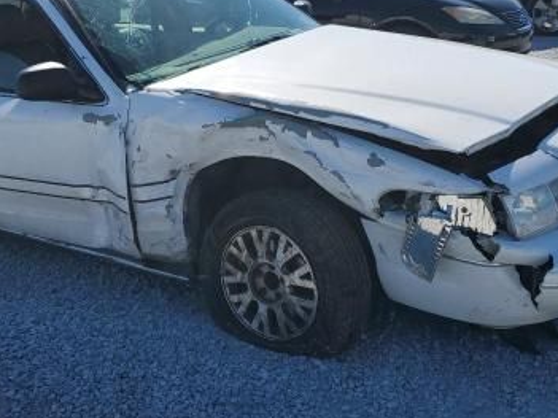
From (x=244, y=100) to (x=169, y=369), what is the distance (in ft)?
3.77

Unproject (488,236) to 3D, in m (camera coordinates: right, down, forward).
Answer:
(0.72, 0.09, 2.85)

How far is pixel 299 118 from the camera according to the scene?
308cm

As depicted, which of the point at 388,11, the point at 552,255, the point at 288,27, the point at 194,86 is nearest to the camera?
the point at 552,255

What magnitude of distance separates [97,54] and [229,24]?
2.80 ft

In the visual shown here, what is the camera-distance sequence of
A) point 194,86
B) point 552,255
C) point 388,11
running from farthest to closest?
point 388,11
point 194,86
point 552,255

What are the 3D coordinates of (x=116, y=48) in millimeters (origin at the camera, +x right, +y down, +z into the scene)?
(-747, -741, 3681)

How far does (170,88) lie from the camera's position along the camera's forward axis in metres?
3.43

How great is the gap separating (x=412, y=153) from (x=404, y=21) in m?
6.29

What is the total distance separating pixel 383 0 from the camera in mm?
8927

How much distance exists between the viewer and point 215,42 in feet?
13.1

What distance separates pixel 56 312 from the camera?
3.91 meters

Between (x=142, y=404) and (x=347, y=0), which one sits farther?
(x=347, y=0)

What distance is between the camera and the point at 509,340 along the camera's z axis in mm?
3379

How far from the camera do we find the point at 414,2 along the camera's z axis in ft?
29.1

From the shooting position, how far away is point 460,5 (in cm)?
883

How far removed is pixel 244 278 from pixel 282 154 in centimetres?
59

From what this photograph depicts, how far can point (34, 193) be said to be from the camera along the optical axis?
12.6 feet

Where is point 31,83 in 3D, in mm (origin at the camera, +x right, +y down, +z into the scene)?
(-1062, -539, 3398)

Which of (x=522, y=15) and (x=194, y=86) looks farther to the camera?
(x=522, y=15)

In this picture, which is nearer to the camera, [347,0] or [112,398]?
[112,398]

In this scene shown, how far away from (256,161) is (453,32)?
19.8 ft

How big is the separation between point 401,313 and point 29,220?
72.9 inches
